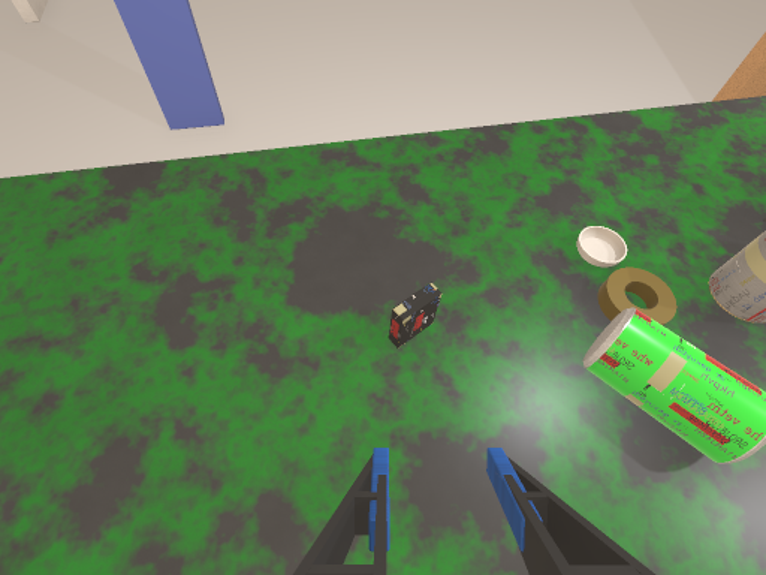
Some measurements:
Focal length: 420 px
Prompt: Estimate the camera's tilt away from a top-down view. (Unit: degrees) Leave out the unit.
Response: 33

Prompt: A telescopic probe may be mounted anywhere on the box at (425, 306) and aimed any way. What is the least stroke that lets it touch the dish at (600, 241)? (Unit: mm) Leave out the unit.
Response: 181

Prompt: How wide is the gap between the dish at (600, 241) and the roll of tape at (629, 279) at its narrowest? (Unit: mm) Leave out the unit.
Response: 9

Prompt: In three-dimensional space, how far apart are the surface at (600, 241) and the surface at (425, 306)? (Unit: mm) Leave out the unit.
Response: 243

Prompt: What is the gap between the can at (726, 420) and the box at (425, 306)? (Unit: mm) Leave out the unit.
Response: 133

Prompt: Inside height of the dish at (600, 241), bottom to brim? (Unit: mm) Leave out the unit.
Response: 13

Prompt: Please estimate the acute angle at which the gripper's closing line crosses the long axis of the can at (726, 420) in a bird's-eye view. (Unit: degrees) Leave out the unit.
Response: 42

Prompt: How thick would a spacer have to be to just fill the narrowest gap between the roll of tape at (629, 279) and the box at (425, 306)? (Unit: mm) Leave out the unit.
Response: 173

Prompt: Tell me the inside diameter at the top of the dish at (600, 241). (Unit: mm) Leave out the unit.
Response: 47

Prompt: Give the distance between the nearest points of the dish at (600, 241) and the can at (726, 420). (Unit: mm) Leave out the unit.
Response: 72

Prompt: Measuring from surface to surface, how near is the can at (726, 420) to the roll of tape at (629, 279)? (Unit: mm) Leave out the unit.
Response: 14

